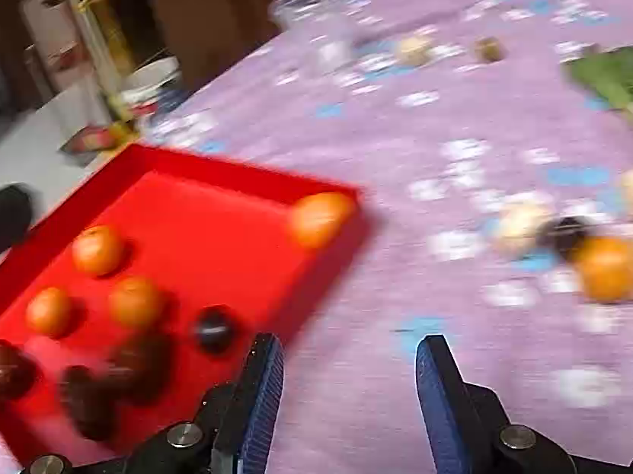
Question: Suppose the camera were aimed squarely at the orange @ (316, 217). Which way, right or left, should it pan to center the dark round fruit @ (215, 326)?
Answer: left

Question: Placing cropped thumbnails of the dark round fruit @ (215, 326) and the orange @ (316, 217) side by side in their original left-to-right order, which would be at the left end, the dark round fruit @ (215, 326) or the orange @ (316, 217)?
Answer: the dark round fruit

